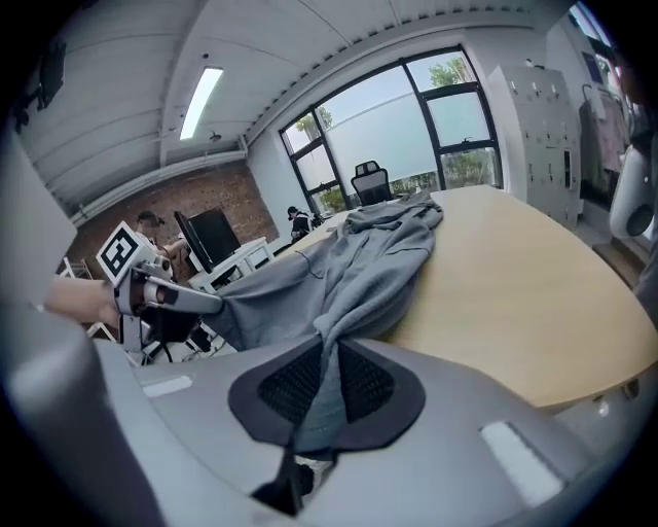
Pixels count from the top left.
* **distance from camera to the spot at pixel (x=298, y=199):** 10.0 ft
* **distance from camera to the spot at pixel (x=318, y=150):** 8.4 ft
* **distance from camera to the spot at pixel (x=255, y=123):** 7.6 ft
